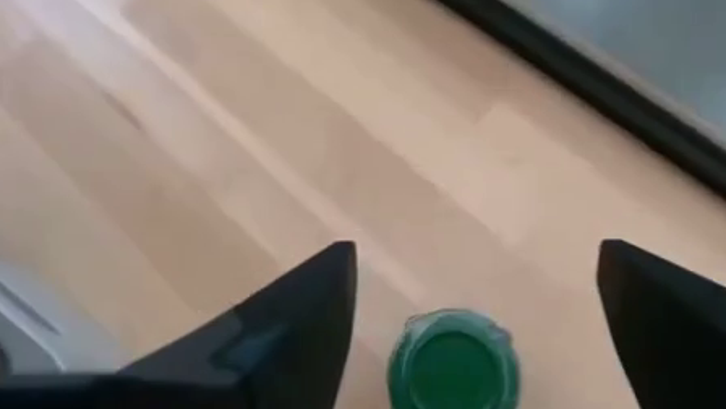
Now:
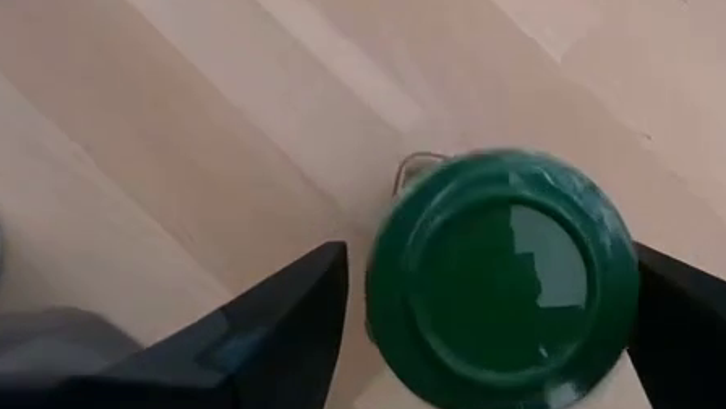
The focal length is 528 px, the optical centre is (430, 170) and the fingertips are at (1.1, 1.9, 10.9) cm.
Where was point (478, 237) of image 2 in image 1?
[439, 352]
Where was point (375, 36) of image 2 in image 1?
[394, 240]
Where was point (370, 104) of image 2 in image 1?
[391, 284]
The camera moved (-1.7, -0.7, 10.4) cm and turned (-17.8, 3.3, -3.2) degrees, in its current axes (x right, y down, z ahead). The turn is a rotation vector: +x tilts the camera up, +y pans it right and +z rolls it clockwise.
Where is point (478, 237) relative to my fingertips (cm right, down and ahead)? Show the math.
In image 1: (439, 352)
Lens distortion: small
Without the rotation = (439, 352) rotated by (17.8, -3.3, 3.2) degrees = (404, 181)
Disparity in x = 404 - 478 = -74 px
Pixels from centre = 404 - 430 = -26 px
Depth = (focal length × move right - pixels from centre × move ahead) / disparity = (528 × (-1.7) - (-26) × 10.4) / (-74) = (-897.6 - (-270.4)) / (-74) = -627.2 / (-74) = 8.5 cm
Right of the camera = (x - centre x) × depth / focal length = (478 - 430) × 8.5 / 528 = 0.8 cm
Down from the camera = (y - centre y) × depth / focal length = (237 - 170) × 8.5 / 528 = 1.1 cm
From the fingertips = (right, down, depth) - fingertips = (0.8, 1.1, 8.5) - (1.1, 1.9, 10.9) = (-0.3, -0.8, -2.4) cm
Would the fingertips close on that exact spot? maybe
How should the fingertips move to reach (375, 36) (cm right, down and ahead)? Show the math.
In image 1: (394, 240)
Lens distortion: small
Without the rotation = (394, 240) rotated by (17.8, -3.3, 3.2) degrees = (363, 71)
Disparity in y = 71 - 36 = 35 px
Pixels from centre = 71 - 170 = -99 px
Depth = (focal length × move down - pixels from centre × move ahead) / disparity = (528 × (-0.7) - (-99) × 10.4) / 35 = (-369.6 - (-1029.6)) / 35 = 660 / 35 = 18.9 cm
Right of the camera = (x - centre x) × depth / focal length = (375 - 430) × 18.9 / 528 = -2.0 cm
Down from the camera = (y - centre y) × depth / focal length = (36 - 170) × 18.9 / 528 = -4.8 cm
From the fingertips = (right, down, depth) - fingertips = (-2.0, -4.8, 18.9) - (1.1, 1.9, 10.9) = (-3.1, -6.7, 8.0) cm
Would the fingertips close on that exact spot? no
